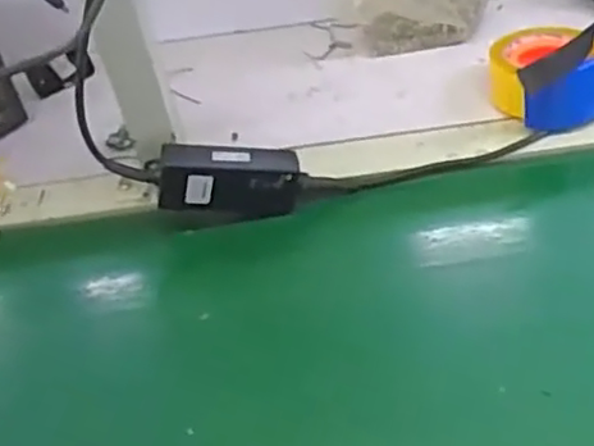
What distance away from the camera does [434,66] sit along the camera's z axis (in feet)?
2.693

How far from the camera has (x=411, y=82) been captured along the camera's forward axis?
809mm

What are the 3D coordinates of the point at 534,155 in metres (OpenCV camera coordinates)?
(0.219, -0.062, 0.692)

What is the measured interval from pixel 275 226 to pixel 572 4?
482 millimetres

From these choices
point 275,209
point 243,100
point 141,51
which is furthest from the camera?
point 243,100

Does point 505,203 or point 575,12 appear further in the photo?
point 575,12

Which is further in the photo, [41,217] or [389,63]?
[389,63]

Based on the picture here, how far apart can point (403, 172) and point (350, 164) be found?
0.163ft

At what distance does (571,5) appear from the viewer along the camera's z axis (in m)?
0.871

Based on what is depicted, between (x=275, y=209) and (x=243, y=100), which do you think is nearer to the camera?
(x=275, y=209)

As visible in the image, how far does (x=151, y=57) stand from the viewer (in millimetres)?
619

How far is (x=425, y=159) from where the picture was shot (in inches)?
27.31

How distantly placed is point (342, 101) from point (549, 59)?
0.227 meters

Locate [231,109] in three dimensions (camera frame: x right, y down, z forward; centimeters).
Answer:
(-6.8, -11.9, 80.3)

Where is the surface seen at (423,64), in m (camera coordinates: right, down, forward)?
(0.138, -0.173, 0.824)

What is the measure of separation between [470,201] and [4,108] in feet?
1.600

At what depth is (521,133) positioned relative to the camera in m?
0.704

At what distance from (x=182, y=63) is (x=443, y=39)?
29.4cm

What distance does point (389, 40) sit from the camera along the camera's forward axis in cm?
84.1

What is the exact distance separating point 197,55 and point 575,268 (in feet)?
1.573

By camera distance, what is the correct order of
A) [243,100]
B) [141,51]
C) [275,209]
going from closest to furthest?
[141,51] → [275,209] → [243,100]

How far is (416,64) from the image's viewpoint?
0.827 m

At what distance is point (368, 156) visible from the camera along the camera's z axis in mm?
690
